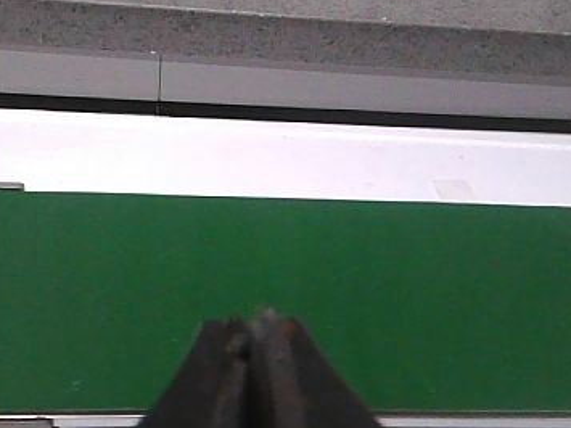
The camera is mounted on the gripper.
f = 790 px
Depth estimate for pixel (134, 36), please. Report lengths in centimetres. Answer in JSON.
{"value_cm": 59.0}

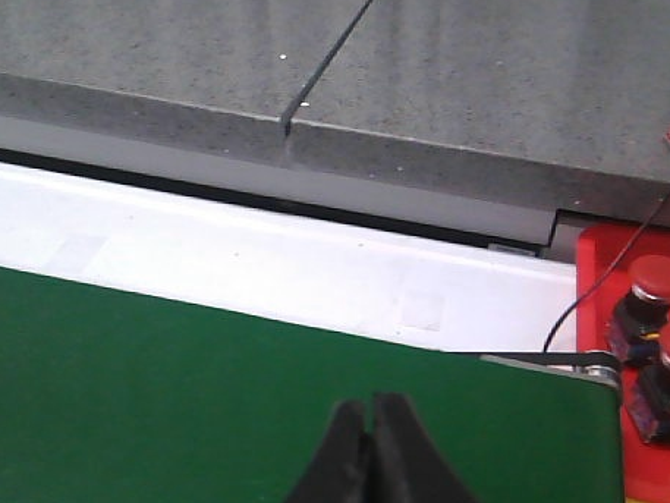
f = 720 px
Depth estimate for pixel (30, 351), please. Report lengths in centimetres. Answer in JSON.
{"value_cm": 40.8}

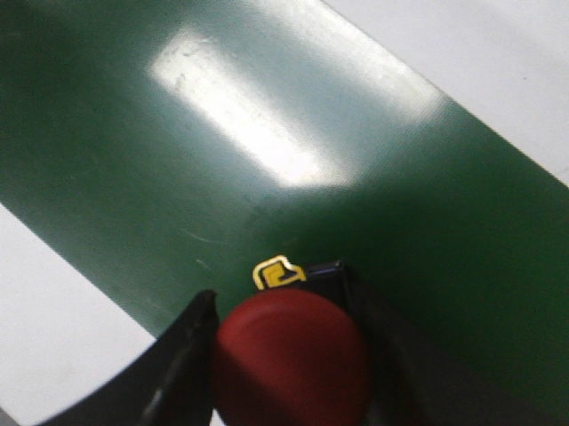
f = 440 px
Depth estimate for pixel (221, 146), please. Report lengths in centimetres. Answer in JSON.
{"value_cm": 17.6}

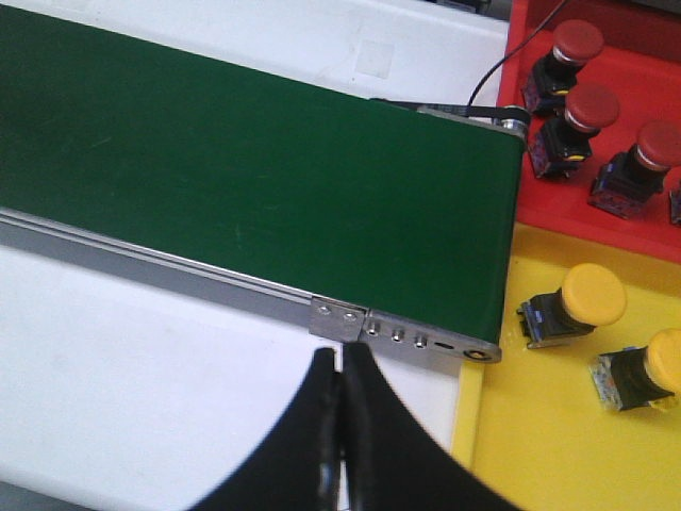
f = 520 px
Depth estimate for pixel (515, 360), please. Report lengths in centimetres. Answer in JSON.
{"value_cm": 36.5}

